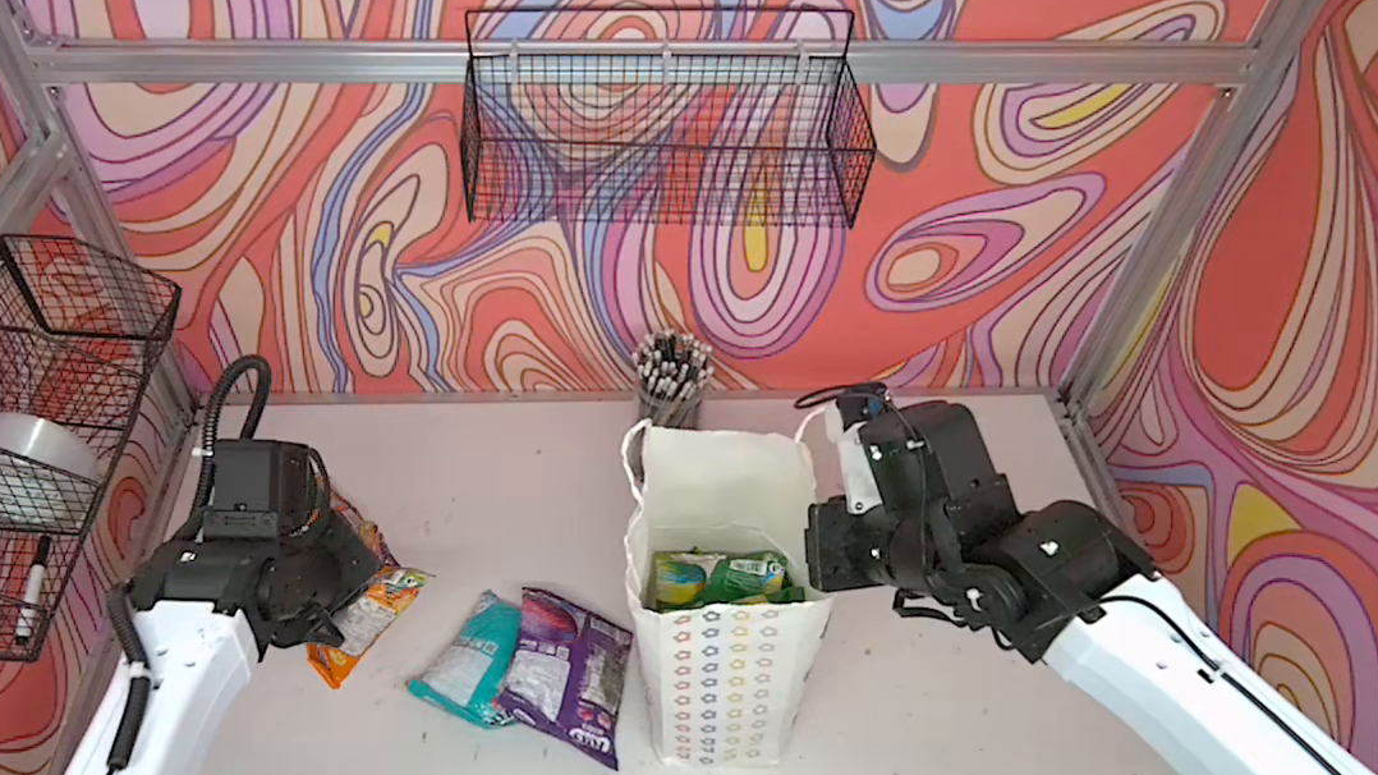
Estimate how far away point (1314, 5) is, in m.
0.873
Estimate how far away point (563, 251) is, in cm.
112.4
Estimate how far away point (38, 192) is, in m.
0.900
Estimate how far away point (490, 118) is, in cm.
100.3
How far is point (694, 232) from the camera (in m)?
1.111
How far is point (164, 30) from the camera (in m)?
0.914
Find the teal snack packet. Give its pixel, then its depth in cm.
(472, 679), 93.1 cm
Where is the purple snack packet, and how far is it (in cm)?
(568, 664), 92.3 cm
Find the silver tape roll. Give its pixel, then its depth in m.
(13, 467), 0.711 m
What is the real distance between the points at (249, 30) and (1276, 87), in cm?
101.6
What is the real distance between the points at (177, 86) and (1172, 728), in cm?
101.2
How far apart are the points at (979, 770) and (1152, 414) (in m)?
0.518
